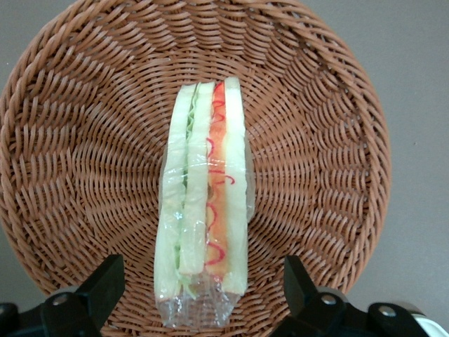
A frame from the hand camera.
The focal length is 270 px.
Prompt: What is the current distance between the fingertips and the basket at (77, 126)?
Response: approximately 164 mm

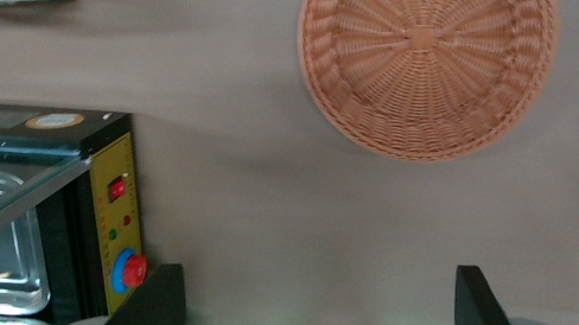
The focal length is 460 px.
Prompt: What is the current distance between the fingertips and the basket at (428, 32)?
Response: approximately 439 mm

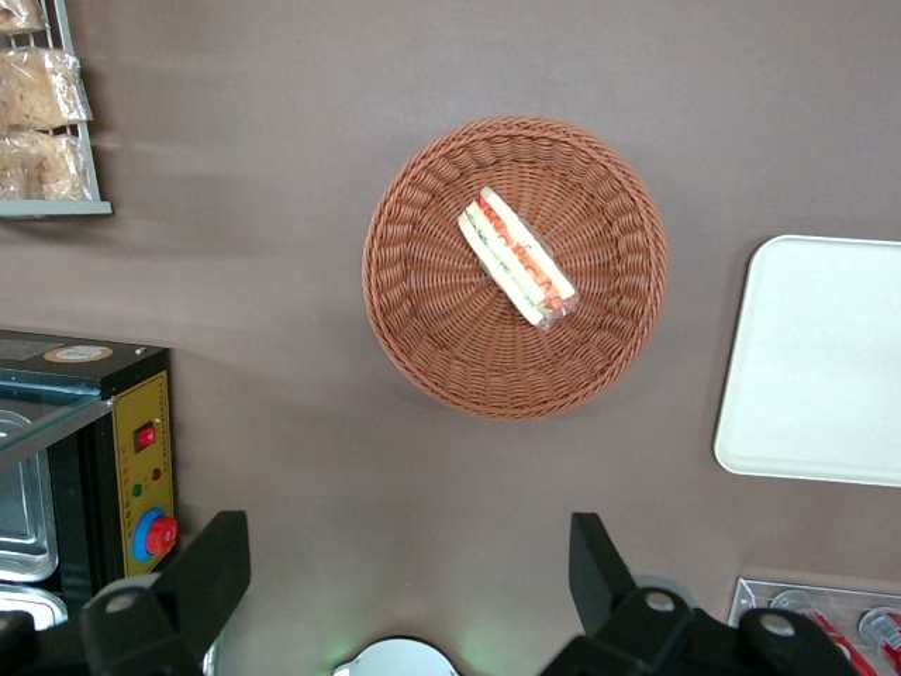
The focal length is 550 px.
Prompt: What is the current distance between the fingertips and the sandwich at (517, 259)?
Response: approximately 348 mm

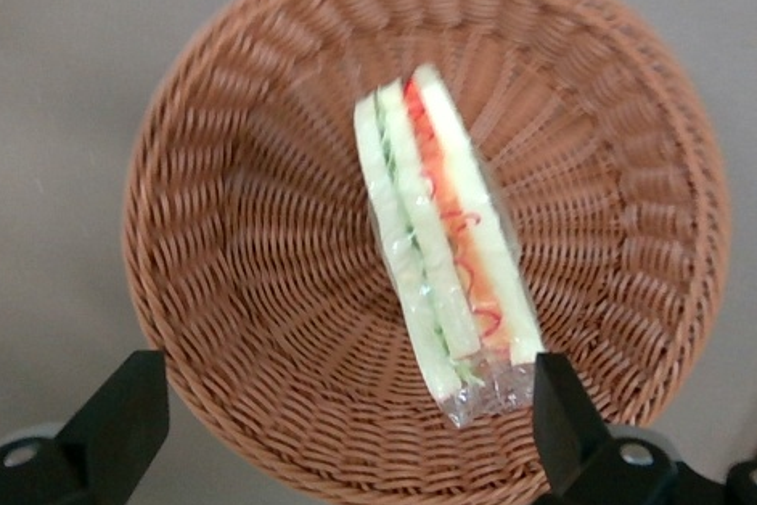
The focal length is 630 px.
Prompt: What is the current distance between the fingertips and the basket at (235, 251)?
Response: approximately 204 mm

